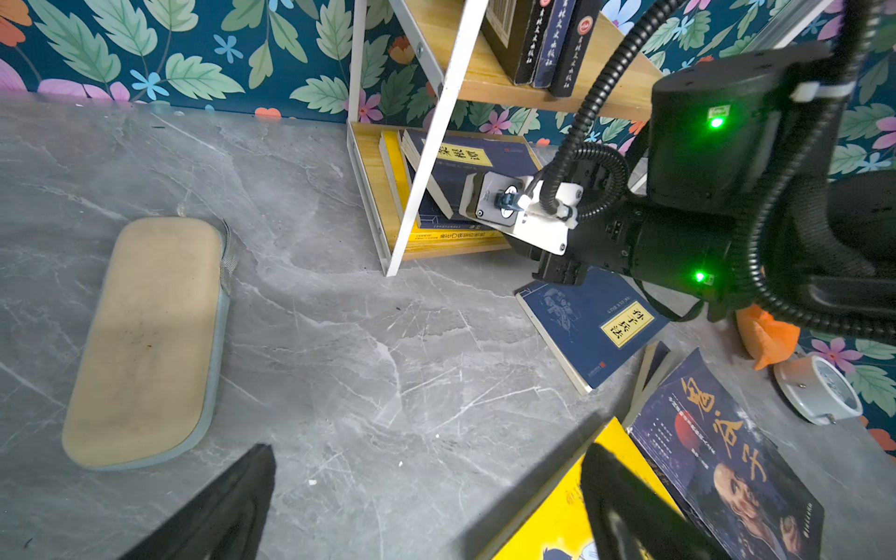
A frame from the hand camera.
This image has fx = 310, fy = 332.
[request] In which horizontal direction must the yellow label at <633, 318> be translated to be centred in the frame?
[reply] left
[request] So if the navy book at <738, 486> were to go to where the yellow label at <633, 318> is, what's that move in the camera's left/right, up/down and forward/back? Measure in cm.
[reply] left: 5.9 cm / up: 15.9 cm / forward: 8.3 cm
